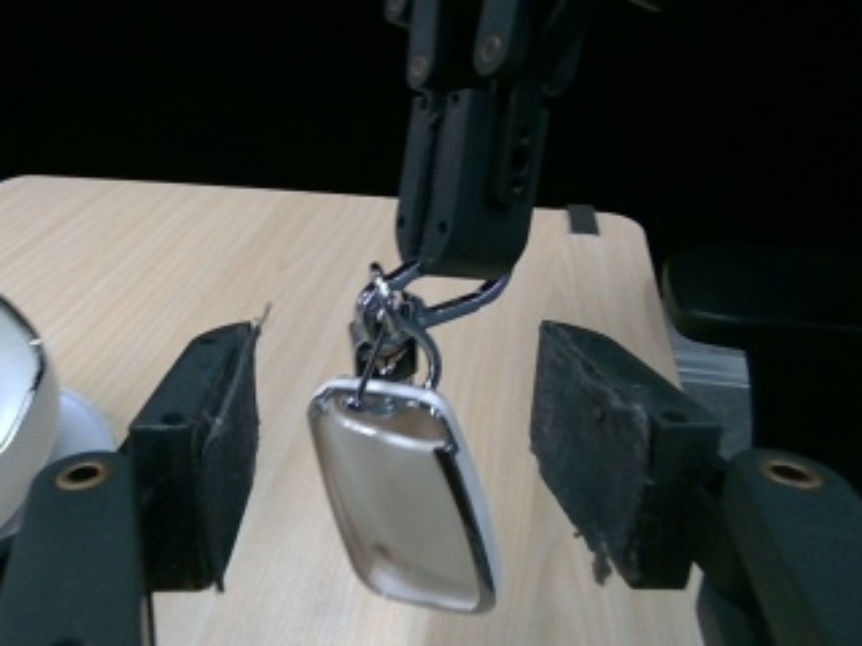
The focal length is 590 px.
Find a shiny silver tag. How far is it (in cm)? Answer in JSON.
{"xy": [400, 477], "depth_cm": 12.8}
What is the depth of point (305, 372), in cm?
33.5
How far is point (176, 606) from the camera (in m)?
0.23
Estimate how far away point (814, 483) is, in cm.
6.3
